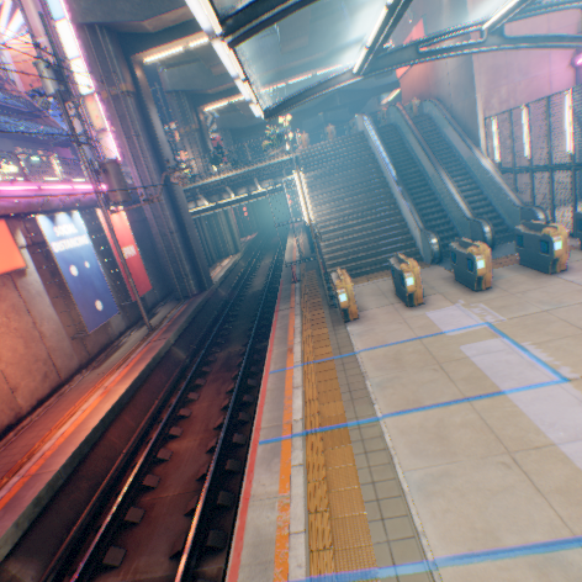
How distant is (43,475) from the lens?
8.09m

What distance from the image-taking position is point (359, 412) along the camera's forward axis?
7.53m

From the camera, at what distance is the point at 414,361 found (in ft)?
29.1

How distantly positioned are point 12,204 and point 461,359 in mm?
14096

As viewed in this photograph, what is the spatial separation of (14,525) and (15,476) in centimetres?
189

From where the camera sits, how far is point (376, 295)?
46.6 ft

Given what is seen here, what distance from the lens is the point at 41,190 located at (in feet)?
50.1

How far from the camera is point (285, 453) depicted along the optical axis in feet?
22.6

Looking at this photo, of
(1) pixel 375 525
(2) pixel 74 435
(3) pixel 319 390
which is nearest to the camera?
(1) pixel 375 525

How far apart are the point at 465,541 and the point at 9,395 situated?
38.9ft

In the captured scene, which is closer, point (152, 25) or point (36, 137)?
point (152, 25)

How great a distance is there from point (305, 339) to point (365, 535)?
724 cm

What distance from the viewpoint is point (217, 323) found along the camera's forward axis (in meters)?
20.4

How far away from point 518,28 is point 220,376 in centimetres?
1959

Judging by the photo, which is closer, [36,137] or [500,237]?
[500,237]

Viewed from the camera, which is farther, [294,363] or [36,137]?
[36,137]

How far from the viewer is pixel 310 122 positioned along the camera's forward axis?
78.1m

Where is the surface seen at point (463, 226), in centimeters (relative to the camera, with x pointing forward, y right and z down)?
(1725, 721, -263)

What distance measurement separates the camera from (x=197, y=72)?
3225cm

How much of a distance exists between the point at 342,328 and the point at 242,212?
5025 centimetres

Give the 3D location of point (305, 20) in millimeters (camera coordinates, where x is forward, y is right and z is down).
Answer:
(26836, 831, -17122)

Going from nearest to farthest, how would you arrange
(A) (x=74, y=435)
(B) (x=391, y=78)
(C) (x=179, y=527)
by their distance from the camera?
(C) (x=179, y=527), (A) (x=74, y=435), (B) (x=391, y=78)

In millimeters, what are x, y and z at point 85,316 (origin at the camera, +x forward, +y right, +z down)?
(14177, -7569, 977)
